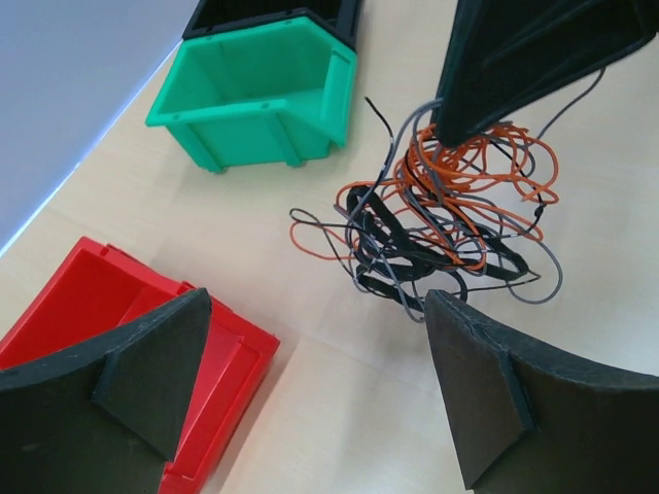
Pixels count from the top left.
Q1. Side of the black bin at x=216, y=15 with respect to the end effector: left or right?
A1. left

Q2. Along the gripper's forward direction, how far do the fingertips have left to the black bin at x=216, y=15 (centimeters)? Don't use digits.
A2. forty-three centimetres

